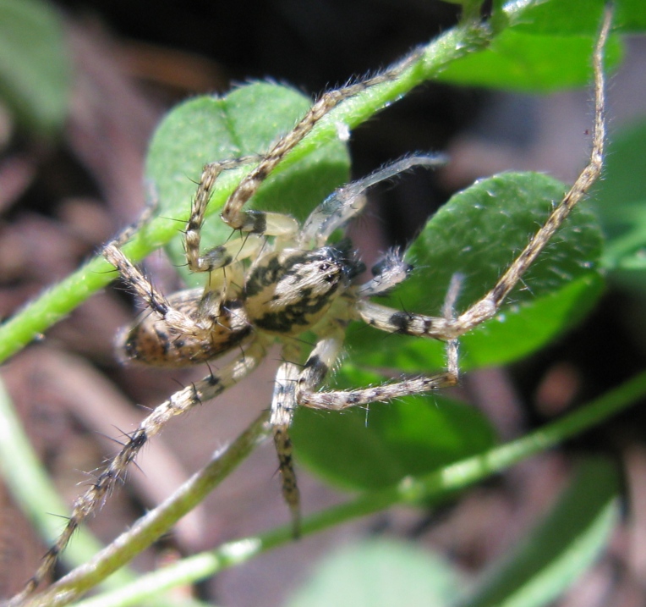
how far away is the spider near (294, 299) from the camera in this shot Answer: 1.1 inches.
